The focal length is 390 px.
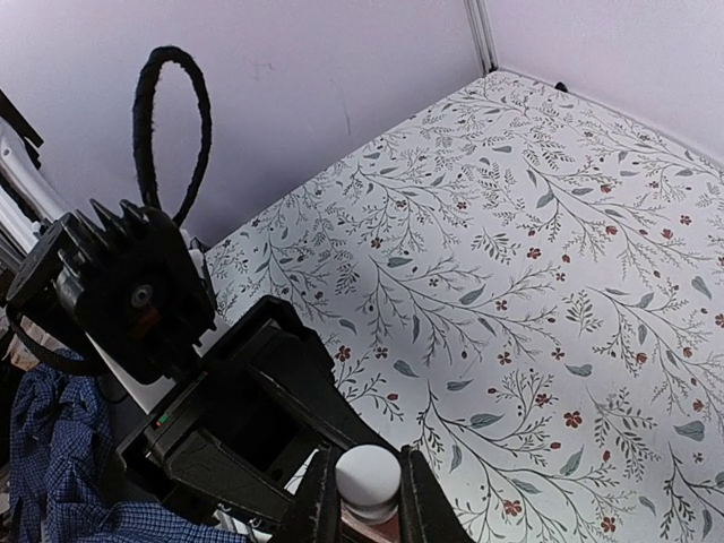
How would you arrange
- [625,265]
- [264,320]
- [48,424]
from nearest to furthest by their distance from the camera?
[264,320] → [625,265] → [48,424]

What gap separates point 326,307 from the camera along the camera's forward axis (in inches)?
19.06

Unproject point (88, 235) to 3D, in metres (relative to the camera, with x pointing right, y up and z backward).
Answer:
(-0.072, 0.009, -0.083)

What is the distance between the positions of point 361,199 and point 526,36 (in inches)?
18.44

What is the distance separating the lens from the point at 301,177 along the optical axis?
29.28 inches

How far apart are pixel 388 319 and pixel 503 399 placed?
0.530 feet

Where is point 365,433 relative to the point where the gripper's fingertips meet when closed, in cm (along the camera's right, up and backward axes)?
(-0.1, -0.1, -2.5)

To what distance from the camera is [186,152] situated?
60.2 cm

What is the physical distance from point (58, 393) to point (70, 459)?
0.811 feet

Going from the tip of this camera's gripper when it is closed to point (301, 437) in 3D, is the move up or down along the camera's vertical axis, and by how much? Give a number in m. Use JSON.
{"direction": "down", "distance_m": 0.023}

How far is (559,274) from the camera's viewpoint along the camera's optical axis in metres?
0.390

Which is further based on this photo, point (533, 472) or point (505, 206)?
point (505, 206)

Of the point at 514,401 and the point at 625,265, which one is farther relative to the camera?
the point at 625,265

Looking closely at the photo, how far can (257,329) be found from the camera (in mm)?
161

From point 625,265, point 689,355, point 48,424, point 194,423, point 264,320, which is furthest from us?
point 48,424

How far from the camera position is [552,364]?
33.6 centimetres

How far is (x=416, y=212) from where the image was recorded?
1.739ft

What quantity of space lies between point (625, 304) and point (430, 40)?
0.622 meters

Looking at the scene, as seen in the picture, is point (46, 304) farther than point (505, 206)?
No

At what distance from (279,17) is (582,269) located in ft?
1.927

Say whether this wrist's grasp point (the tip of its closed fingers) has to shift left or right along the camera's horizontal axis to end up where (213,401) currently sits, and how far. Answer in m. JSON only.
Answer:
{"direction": "left", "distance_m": 0.058}

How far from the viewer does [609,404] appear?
0.950 feet

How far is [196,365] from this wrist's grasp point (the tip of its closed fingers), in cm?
9.1

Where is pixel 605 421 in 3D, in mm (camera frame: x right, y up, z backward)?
(219, -137, -283)

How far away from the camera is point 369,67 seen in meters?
0.665

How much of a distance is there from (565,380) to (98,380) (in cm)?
65.5

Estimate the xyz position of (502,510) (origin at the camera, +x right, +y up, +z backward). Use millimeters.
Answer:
(120, -207, -272)
